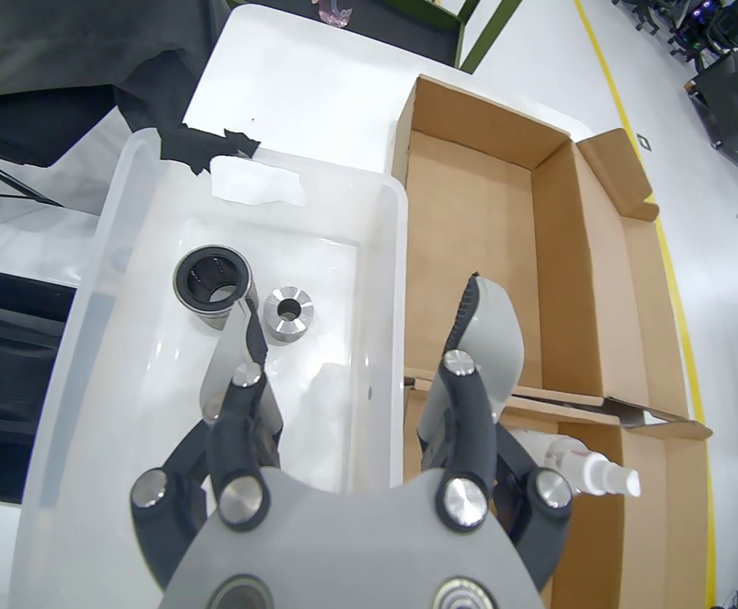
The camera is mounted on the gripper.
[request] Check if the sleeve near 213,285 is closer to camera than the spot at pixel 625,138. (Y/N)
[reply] Y
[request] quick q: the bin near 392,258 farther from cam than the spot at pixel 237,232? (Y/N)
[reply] N
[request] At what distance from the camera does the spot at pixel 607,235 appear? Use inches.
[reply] The spot at pixel 607,235 sits about 15 inches away.
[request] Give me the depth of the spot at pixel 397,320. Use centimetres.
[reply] That's 21 centimetres.
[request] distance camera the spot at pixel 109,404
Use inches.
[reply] The spot at pixel 109,404 sits about 9 inches away.
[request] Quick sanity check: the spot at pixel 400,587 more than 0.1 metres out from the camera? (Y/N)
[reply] N
